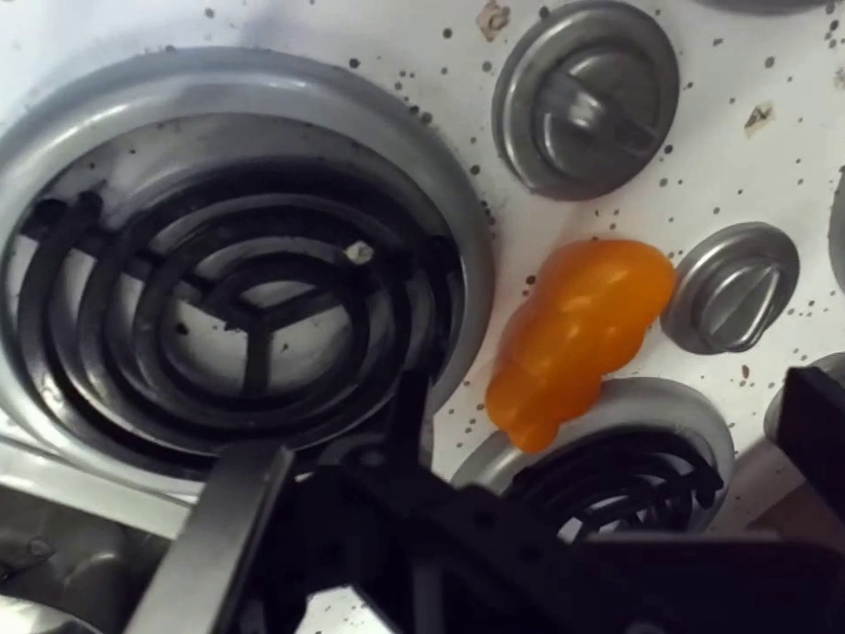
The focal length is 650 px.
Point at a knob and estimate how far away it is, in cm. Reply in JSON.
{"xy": [736, 288], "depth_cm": 22.2}
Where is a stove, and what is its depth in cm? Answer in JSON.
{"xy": [752, 173], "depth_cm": 20.9}
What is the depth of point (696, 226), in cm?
21.5
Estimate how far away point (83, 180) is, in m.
0.15
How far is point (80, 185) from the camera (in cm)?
14.9
